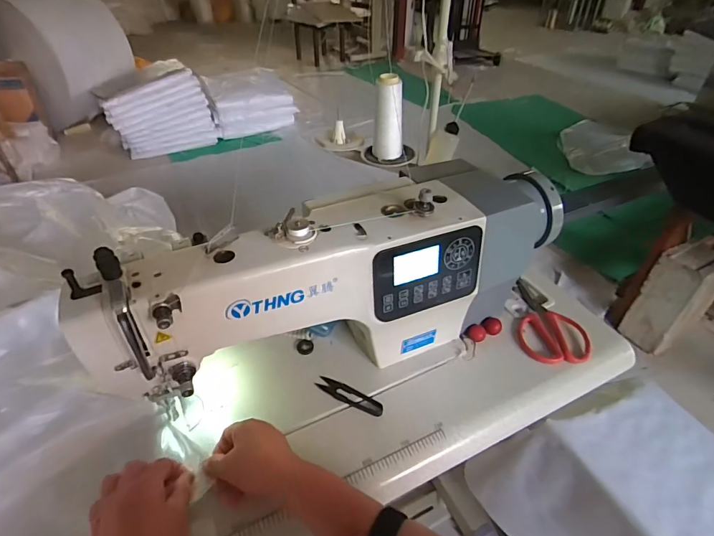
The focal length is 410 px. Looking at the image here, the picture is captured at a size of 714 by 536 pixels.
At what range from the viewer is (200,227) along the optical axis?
227.3 cm

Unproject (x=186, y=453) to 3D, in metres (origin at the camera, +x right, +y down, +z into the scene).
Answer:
(-0.204, 0.220, 0.501)

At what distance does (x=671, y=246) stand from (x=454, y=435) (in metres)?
1.376

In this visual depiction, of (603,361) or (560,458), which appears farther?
(560,458)

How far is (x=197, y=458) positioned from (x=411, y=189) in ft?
1.378

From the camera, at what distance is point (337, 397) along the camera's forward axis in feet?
1.857

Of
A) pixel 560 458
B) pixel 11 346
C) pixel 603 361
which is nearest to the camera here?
pixel 11 346

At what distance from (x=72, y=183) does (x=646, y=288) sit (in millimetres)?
2027

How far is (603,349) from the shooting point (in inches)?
24.61

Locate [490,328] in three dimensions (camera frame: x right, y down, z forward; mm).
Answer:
(210, 95, 654)

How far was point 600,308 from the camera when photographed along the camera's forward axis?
179.2 cm

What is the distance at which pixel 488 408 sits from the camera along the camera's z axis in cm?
55.9

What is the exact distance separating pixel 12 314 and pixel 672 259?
1.726 meters

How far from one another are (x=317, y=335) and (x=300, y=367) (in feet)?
0.193

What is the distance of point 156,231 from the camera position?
57.52 inches

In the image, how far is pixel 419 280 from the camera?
0.509 meters

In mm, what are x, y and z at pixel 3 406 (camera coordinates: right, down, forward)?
(-394, 153, 463)

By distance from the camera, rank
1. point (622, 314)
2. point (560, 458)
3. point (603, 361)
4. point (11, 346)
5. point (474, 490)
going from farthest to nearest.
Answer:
point (622, 314), point (474, 490), point (560, 458), point (603, 361), point (11, 346)

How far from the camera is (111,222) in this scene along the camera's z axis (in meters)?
1.346

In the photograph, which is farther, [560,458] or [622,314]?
[622,314]

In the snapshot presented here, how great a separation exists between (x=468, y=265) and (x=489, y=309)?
0.154 metres

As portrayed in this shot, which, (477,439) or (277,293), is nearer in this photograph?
(277,293)

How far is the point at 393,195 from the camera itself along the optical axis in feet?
1.778
